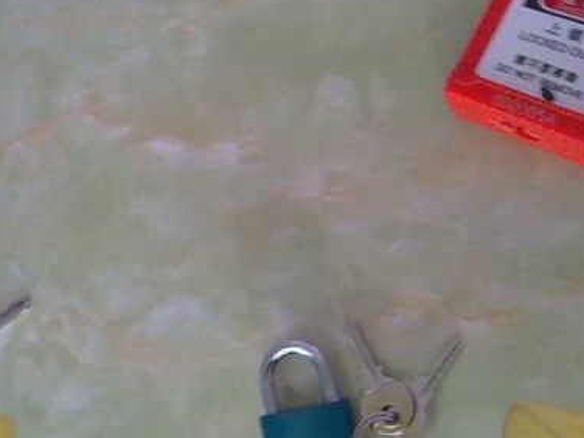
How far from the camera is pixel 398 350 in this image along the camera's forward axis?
16.4 centimetres

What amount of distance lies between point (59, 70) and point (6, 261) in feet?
0.243

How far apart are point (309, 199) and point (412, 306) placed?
42mm

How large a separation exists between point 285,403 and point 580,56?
0.116 m

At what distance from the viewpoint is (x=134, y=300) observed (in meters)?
0.195

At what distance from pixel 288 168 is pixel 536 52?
0.074 meters

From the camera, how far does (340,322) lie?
0.170 m

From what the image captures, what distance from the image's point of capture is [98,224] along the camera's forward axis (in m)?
0.204

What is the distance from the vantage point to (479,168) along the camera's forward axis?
16.3 centimetres

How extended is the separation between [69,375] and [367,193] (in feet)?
0.382

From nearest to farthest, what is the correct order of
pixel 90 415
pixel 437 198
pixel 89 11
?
pixel 437 198 → pixel 90 415 → pixel 89 11

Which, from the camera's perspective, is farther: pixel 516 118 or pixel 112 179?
pixel 112 179

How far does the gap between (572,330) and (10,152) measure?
0.196 m

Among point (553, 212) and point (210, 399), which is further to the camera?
point (210, 399)

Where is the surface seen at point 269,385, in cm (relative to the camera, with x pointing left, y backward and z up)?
(0.7, -17.3, -4.7)

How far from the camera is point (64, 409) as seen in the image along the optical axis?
0.198 metres

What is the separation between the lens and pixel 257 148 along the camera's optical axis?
18.7 cm

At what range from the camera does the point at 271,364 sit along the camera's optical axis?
0.173 metres

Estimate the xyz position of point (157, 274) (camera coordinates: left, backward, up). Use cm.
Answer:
(4.3, -19.3, -1.8)

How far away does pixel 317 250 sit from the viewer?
0.175 meters

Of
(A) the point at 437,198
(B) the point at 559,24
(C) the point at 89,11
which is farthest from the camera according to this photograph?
(C) the point at 89,11

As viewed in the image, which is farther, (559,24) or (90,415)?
(90,415)

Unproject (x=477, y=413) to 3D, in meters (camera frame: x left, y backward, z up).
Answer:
(-0.046, -0.155, -0.048)
